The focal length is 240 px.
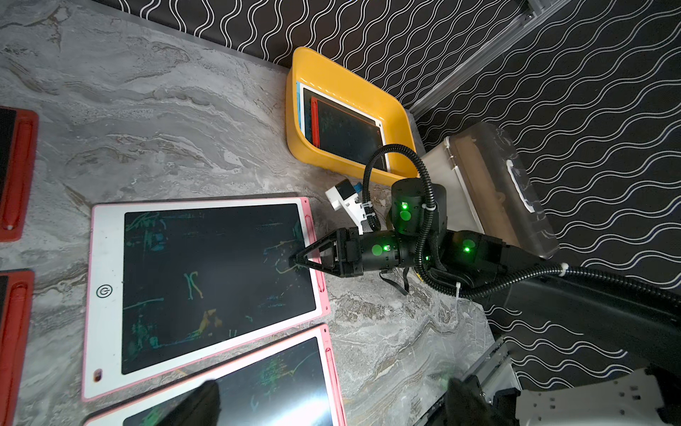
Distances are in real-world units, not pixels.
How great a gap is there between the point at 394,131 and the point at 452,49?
272mm

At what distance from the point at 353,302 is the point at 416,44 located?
616 mm

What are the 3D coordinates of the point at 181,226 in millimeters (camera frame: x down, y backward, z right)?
(30, -313, -203)

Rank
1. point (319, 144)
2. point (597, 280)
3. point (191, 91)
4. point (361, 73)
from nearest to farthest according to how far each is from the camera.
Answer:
point (597, 280) → point (191, 91) → point (319, 144) → point (361, 73)

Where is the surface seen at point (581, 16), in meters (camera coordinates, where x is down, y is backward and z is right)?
(-0.406, -0.553, 0.575)

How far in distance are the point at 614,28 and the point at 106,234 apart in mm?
987

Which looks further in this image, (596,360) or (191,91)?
(596,360)

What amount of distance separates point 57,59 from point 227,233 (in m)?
0.273

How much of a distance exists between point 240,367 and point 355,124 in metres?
0.511

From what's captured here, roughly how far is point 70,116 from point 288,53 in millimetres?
389

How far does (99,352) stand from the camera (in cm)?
25.0

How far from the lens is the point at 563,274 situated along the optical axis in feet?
0.865

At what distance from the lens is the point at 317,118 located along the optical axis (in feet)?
1.718

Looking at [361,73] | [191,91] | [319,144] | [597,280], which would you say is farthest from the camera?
[361,73]

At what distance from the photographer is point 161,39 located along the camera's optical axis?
1.153 feet

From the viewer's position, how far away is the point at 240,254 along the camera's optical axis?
34.5cm

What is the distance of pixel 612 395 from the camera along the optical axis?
12.38 inches

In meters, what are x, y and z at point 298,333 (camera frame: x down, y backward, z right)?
(0.190, -0.368, -0.058)

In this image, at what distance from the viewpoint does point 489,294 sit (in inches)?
10.80

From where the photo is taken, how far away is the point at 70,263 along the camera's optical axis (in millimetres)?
252

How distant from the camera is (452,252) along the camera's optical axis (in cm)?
30.2

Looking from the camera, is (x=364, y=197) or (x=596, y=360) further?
(x=596, y=360)

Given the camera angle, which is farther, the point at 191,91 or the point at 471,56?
the point at 471,56
